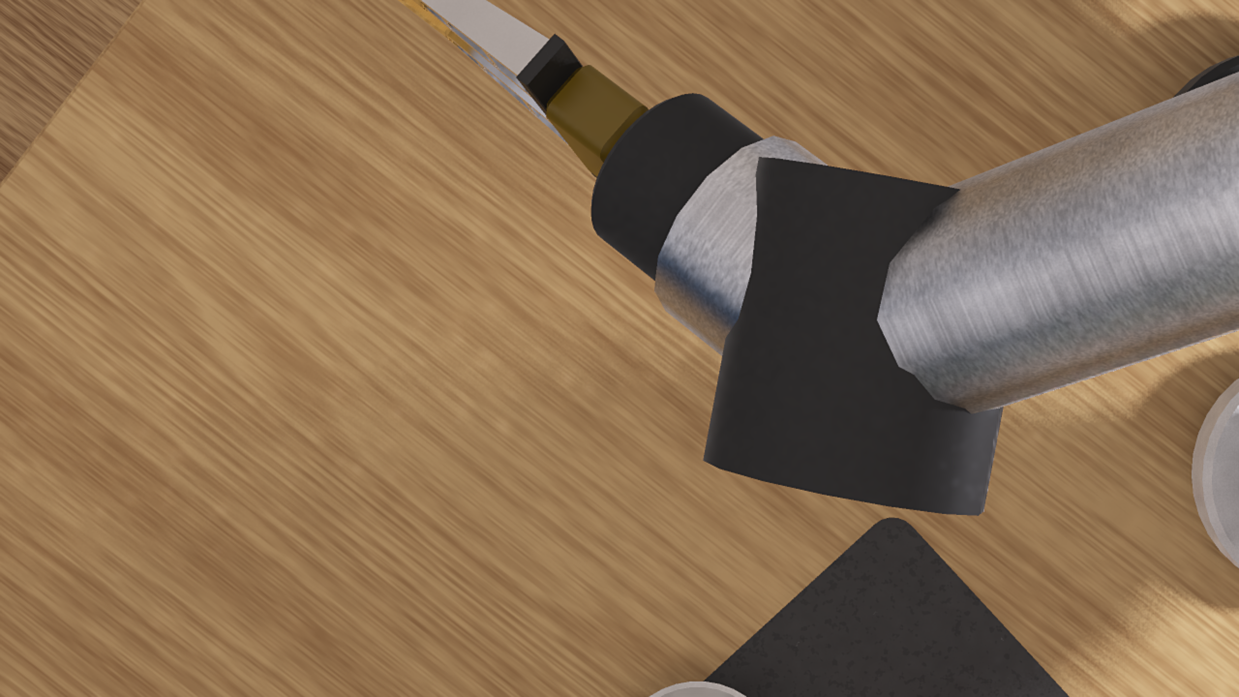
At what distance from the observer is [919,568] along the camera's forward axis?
143.1cm

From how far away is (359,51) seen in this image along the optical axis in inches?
55.92

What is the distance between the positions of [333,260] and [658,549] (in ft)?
0.752

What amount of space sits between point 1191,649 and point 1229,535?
0.074 m

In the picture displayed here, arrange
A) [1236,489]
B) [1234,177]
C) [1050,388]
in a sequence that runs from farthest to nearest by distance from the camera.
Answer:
[1236,489] > [1050,388] > [1234,177]

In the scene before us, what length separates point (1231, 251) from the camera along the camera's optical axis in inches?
32.19

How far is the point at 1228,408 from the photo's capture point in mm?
1395

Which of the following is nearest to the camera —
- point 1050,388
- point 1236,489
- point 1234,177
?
point 1234,177

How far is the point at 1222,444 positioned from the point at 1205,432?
18 millimetres

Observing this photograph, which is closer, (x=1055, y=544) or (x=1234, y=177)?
(x=1234, y=177)

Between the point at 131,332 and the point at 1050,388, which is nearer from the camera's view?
the point at 1050,388

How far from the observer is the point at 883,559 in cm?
143.1

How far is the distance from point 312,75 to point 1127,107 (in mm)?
428

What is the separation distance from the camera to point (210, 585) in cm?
143.4

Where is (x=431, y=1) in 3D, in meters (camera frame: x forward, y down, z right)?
(1.026, -0.131, -0.071)

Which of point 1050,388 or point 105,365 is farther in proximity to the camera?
point 105,365

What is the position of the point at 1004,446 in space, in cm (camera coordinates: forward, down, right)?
(142.9, 5.2, 20.3)

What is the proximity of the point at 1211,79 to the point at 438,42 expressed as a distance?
1.312ft

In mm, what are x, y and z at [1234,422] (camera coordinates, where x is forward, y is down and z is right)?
(1393, 38, 316)

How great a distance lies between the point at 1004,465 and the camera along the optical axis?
1.430m

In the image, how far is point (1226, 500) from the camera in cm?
139.5

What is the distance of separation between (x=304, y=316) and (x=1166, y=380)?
1.494 ft

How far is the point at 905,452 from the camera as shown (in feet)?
2.963
